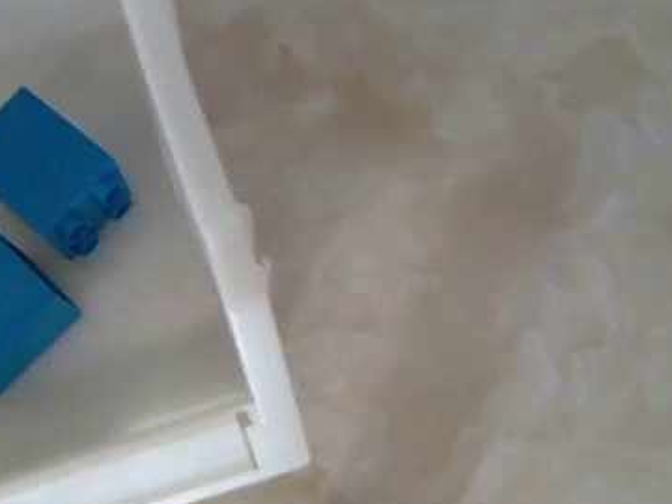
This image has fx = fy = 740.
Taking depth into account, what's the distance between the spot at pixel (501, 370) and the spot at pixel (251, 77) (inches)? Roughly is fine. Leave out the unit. 5
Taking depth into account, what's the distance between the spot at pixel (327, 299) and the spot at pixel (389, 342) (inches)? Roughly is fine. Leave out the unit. 1
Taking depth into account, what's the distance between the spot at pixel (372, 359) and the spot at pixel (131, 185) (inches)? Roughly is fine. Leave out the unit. 4
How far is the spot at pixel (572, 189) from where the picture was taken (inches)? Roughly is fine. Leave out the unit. 10
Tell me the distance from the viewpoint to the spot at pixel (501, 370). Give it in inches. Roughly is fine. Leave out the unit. 10
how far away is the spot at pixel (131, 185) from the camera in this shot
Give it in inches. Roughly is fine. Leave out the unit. 10
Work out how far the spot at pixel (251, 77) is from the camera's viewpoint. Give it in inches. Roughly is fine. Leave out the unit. 11
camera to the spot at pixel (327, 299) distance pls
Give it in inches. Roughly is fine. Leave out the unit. 10
